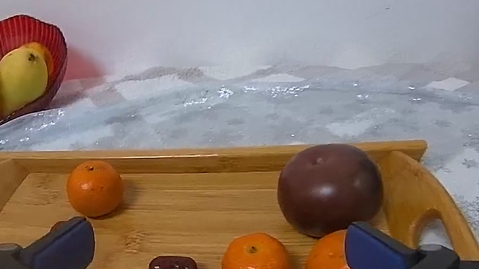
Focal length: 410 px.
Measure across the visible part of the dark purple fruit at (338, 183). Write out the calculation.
Actual size: about 6.4 cm
Endpoints: (279, 204), (378, 170)
Size in pixels = sqrt((378 - 279)^2 + (204 - 170)^2) = 105 px
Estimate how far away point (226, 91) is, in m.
0.484
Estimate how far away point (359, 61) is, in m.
0.602
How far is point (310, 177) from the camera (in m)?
0.234
